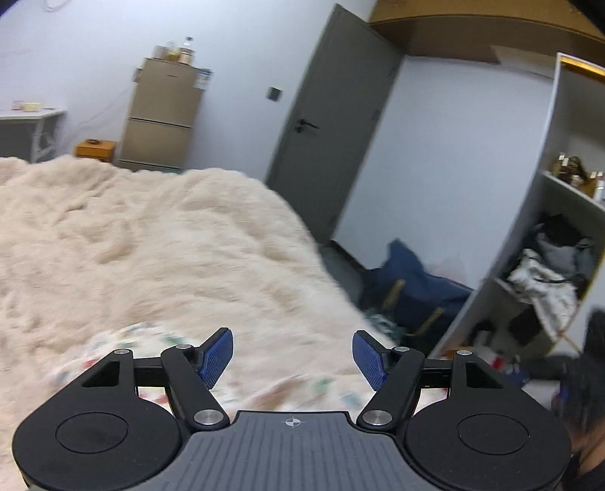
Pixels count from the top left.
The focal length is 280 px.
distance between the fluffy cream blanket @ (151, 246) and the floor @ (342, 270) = 183 cm
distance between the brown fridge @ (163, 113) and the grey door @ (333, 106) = 123 cm
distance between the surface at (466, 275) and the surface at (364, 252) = 88 cm
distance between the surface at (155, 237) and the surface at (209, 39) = 167 cm
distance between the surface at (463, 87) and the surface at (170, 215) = 195 cm
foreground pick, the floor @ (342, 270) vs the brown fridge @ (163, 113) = the brown fridge
